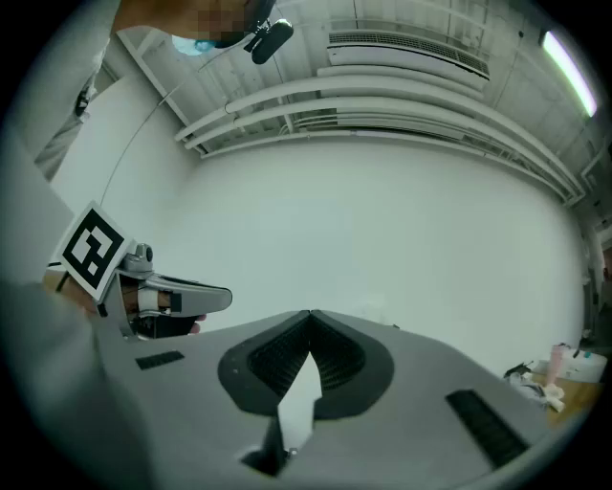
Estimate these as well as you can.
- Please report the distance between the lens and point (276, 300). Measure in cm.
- 77.9 cm.
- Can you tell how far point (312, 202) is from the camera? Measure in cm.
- 96.1 cm.
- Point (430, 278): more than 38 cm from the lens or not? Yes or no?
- Yes.
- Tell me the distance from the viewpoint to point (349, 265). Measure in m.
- 0.764 m.
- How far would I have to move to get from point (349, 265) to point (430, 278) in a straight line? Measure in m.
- 0.469 m.
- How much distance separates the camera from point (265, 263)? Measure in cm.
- 87.5 cm.
